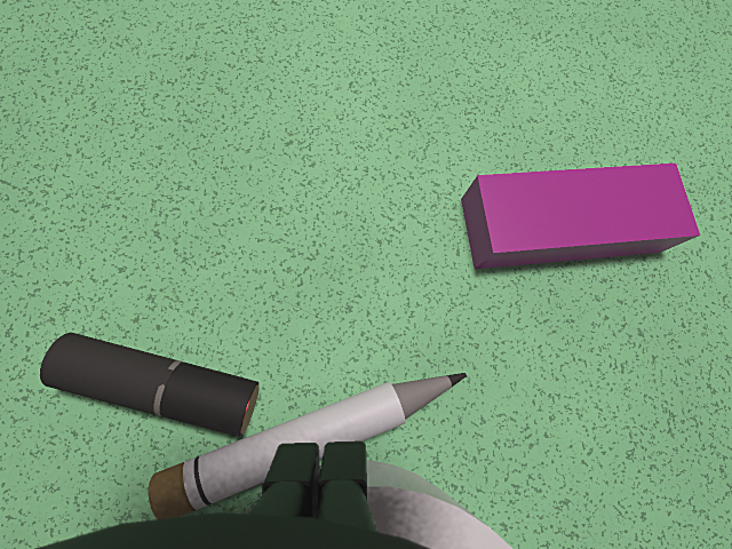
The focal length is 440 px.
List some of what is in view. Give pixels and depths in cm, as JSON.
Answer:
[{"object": "battery", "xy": [150, 383], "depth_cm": 13.6}, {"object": "marker", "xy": [260, 448], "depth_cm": 13.8}, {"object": "block", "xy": [577, 214], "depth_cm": 16.4}]

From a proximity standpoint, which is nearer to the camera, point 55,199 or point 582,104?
point 55,199

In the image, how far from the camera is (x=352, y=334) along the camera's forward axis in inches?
6.49

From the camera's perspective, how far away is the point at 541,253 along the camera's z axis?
16.5cm

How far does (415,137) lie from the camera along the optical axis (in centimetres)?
19.1

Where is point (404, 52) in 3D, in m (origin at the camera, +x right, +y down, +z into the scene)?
(0.018, -0.103, 0.203)

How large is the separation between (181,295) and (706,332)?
0.688ft

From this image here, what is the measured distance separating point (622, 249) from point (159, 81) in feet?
0.67

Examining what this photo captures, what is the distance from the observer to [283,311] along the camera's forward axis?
0.540 feet

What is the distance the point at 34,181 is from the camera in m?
0.17

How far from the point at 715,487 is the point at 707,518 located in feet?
0.04

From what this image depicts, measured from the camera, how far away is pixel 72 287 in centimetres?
16.0

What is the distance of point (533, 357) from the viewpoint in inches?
6.65

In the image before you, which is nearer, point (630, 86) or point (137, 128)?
point (137, 128)

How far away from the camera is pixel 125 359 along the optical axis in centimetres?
13.9

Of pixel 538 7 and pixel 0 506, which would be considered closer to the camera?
pixel 0 506

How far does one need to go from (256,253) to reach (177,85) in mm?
84

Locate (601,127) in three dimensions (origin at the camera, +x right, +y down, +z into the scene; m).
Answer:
(0.109, -0.068, 0.202)
